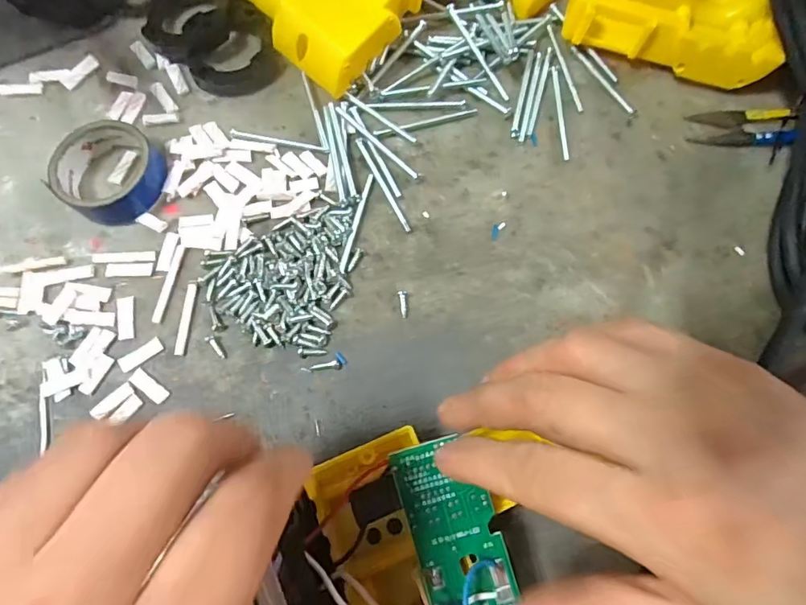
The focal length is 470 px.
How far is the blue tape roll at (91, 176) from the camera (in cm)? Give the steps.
Endpoints: (62, 140), (156, 203)
Actual size ≈ 6.0 cm
Size in pixels = √((156 - 62)² + (203 - 140)²) = 113 px
Distance from the camera = focal length · actual size / size in pixels = 470 · 6.0 / 113 = 25.0 cm
